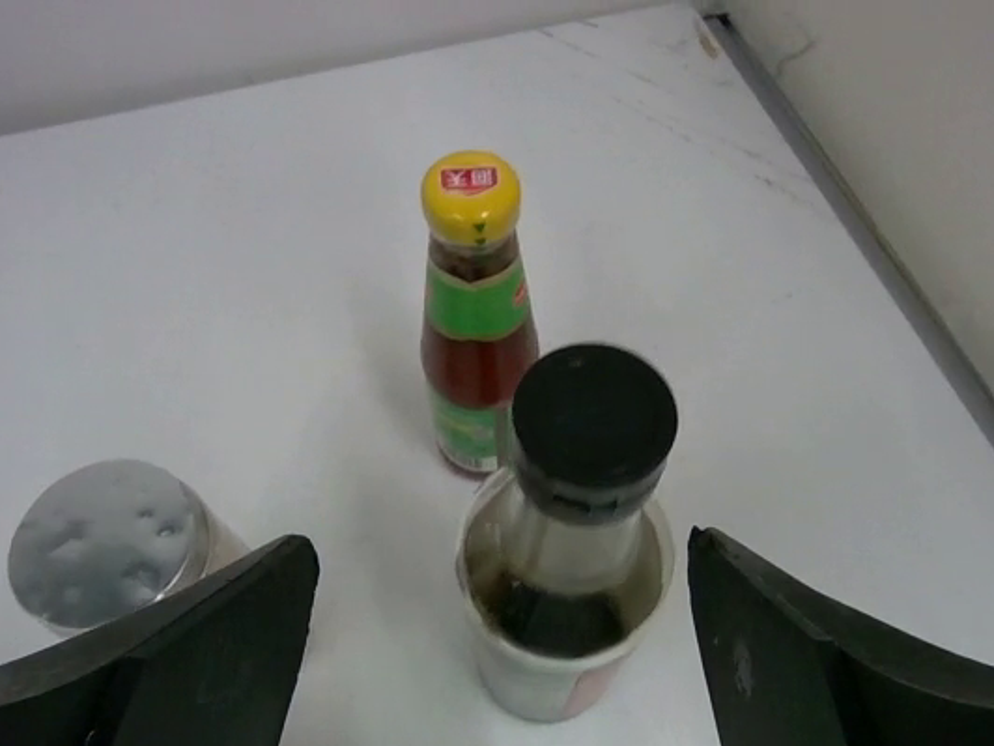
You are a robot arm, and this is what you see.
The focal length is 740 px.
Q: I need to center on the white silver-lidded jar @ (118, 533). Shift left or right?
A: left
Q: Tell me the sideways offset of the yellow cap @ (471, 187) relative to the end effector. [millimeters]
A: left by 12 millimeters
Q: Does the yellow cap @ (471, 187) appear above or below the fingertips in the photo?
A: above
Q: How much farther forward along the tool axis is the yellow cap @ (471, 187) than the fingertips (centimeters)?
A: 13.6 centimeters
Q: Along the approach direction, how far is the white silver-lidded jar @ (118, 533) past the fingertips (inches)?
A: 1.8 inches
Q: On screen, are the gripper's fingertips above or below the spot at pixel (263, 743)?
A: above
